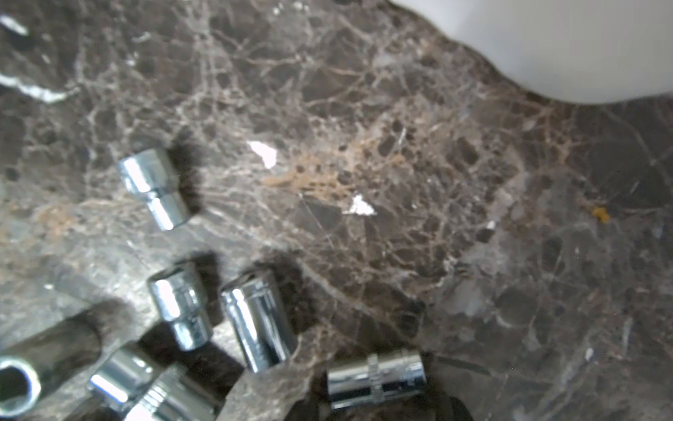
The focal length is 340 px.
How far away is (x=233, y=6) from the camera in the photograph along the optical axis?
8.9cm

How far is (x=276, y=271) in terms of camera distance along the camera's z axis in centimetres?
9.4

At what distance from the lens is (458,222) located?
0.301 feet

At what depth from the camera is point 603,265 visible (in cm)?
9.1

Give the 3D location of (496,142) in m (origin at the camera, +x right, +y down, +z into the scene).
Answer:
(0.045, -0.018, 0.090)

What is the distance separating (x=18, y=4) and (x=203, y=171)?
56mm

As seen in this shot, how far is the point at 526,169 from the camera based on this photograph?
90 mm

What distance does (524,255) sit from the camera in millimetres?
92

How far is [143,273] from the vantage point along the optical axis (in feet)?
0.313

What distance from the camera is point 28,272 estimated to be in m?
0.096

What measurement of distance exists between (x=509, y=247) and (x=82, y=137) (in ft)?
0.383

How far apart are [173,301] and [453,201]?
0.075m

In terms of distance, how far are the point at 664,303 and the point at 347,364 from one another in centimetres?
9.8

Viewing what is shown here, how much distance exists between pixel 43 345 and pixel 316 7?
0.100 meters

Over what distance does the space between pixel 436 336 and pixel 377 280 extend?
0.023m

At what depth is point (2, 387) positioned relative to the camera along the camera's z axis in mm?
82

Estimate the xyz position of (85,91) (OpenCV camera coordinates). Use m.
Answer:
(-0.062, -0.028, 0.092)

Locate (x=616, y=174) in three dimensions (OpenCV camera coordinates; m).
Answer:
(0.082, -0.010, 0.089)
